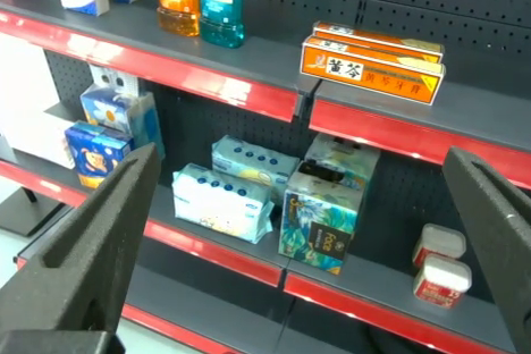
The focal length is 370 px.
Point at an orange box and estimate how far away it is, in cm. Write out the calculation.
Pixel: (402, 76)
Endpoints: (303, 51), (439, 85)
Span in pixels = √((439 − 303)² + (85 − 51)²) = 140 px
Actual span ≈ 18.3 cm
Depth = focal length × actual span ÷ span in pixels = 370 × 18.3 ÷ 140 = 48.4 cm
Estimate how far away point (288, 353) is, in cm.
95.2
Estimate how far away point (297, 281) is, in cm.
72.7
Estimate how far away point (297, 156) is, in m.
0.896
